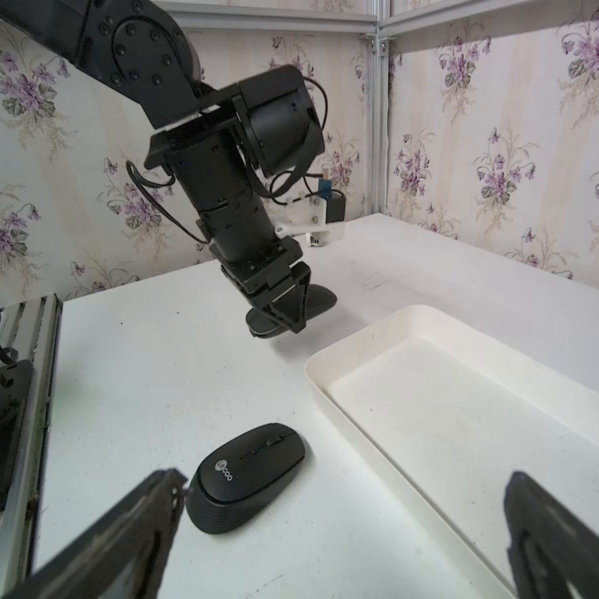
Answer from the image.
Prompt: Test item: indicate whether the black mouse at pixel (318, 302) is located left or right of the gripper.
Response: Left

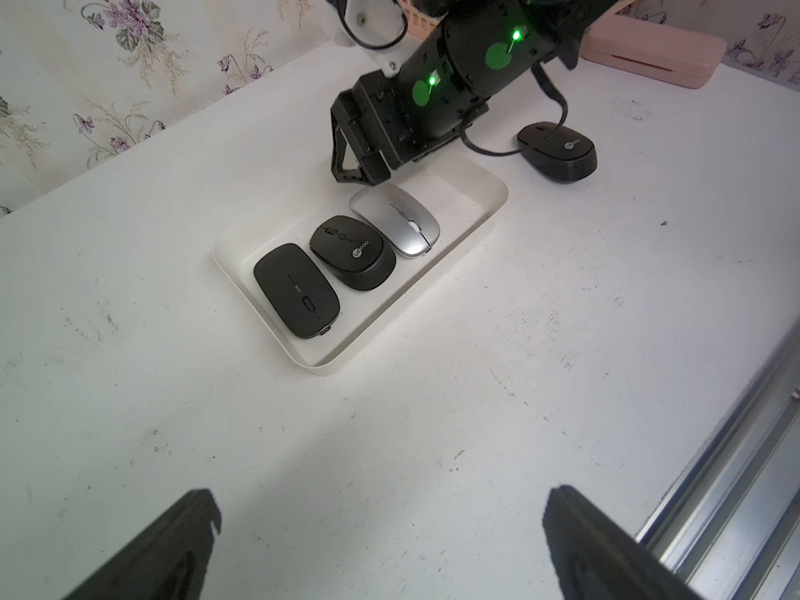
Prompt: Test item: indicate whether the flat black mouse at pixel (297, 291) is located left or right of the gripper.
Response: Left

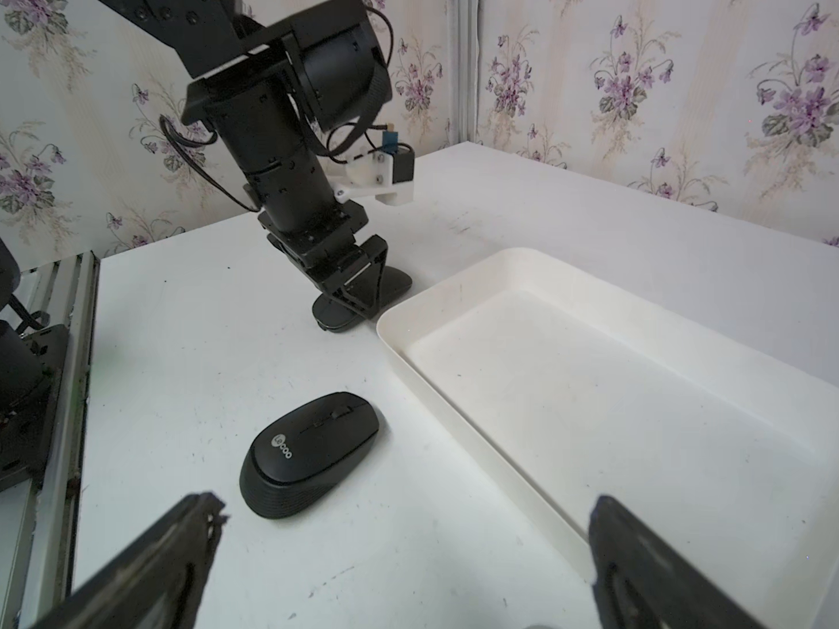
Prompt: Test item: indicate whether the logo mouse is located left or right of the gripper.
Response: Left

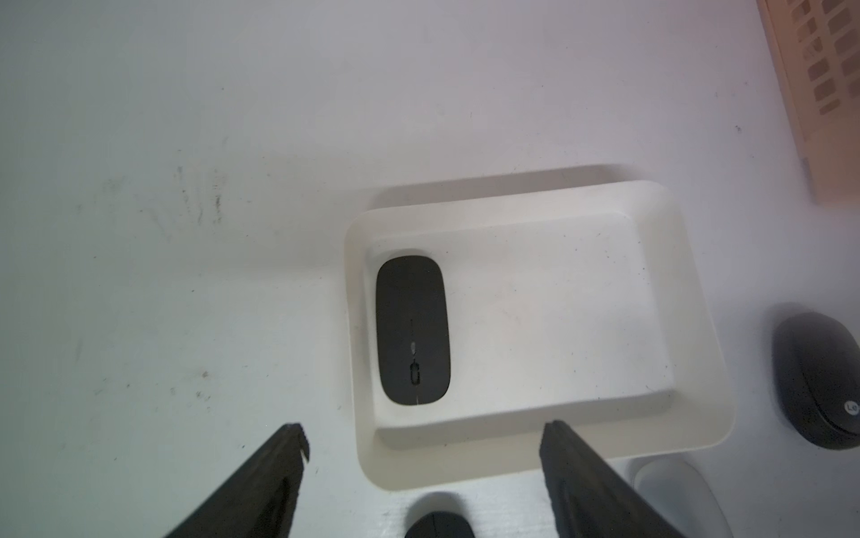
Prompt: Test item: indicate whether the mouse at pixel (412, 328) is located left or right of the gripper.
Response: Left

